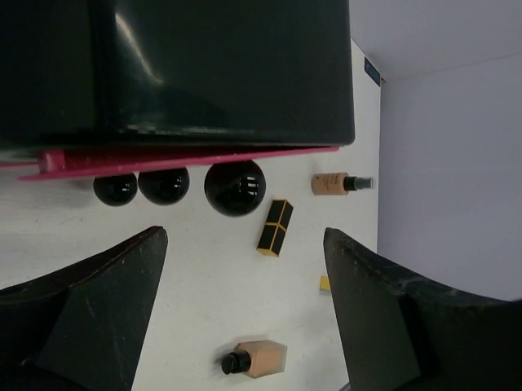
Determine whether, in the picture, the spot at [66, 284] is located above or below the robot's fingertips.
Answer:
Below.
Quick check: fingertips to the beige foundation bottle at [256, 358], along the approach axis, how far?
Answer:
0.8 centimeters.
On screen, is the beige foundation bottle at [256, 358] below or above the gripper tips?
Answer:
Below.
